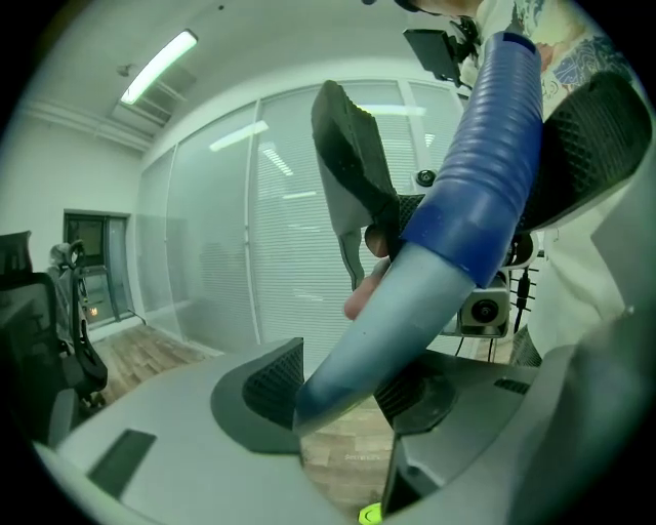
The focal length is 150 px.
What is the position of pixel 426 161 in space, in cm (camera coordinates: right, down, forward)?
(65.1, -69.3, 86.0)

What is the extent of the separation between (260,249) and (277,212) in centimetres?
29.7

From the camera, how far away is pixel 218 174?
1.079m

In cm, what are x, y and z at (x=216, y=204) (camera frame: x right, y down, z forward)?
(-99.6, -49.2, 110.3)

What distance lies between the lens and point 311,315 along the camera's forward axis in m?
1.071

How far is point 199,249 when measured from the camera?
3.836ft

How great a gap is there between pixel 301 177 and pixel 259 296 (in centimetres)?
93.7

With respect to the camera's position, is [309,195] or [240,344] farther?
[240,344]

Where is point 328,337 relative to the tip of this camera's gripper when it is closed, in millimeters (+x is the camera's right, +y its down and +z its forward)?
(-38, 509, 958)

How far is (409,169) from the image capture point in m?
0.888

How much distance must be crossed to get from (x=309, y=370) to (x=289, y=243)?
1043 millimetres

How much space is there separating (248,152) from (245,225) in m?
0.625

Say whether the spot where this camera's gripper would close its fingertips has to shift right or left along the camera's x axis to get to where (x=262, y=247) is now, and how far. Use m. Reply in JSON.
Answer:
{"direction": "left", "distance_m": 0.520}

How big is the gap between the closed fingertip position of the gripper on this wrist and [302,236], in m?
0.968

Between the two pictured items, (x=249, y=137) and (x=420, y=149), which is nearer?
(x=420, y=149)

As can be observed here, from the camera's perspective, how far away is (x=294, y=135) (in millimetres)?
968

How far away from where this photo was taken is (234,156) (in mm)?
1045

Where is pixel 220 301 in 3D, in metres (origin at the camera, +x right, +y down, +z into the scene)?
(-0.996, 0.361, 1.180)

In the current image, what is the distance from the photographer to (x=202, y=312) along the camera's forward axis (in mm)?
1238

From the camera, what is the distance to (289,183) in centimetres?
100.5

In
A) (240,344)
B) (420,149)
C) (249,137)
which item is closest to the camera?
(420,149)

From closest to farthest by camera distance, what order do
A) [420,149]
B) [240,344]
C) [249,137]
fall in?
[420,149] < [249,137] < [240,344]

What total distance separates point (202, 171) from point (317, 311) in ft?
5.515

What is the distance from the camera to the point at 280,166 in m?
1.003

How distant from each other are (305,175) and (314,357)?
4.466ft

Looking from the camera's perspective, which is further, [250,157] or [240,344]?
[240,344]

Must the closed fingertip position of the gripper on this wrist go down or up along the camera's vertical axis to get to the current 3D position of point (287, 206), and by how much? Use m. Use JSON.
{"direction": "up", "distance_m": 0.439}
